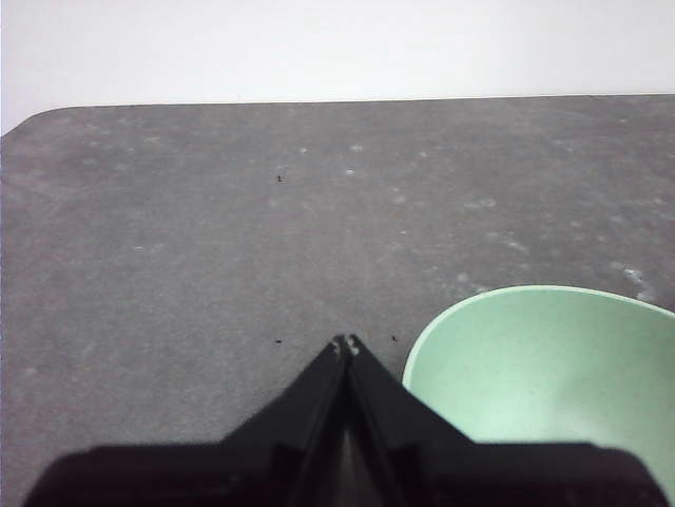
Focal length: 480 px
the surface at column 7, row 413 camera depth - 10.3in
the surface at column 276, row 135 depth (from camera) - 24.9in
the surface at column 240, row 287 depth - 13.9in
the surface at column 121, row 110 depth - 28.3in
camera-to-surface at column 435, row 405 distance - 8.4in
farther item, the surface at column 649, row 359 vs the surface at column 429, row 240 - The surface at column 429, row 240
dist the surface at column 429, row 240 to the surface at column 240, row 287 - 6.5in
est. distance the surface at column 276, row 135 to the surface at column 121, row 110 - 10.4in
